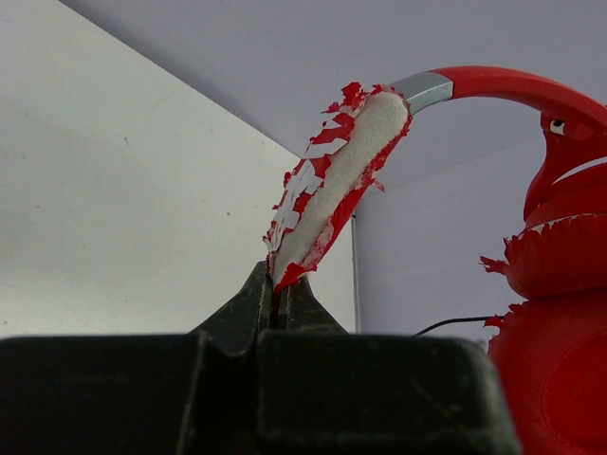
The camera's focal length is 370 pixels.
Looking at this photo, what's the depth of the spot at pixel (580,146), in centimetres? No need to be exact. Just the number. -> 14
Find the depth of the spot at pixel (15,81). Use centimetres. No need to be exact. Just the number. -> 47
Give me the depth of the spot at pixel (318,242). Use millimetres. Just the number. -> 111
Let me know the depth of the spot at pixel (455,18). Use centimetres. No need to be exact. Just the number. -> 56
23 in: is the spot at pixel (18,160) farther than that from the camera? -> no
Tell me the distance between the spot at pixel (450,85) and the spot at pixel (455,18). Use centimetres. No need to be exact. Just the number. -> 56
